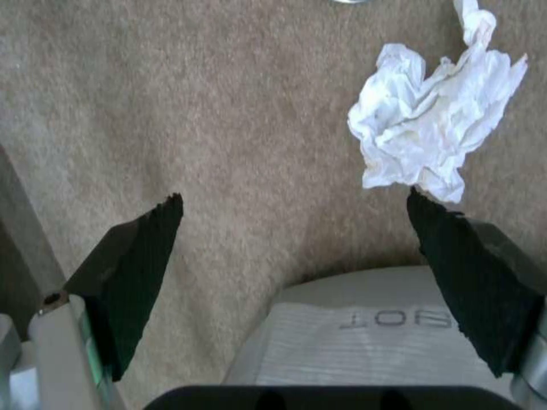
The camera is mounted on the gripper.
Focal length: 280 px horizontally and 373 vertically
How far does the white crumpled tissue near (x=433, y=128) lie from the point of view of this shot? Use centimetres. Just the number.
18.4
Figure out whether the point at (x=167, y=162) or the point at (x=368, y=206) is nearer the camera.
point at (x=368, y=206)
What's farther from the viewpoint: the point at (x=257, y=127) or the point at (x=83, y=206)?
point at (x=83, y=206)
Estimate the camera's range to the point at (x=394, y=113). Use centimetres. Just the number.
19.4
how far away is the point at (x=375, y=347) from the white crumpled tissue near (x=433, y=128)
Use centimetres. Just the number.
11.5
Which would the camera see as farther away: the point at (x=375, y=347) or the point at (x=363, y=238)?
point at (x=363, y=238)
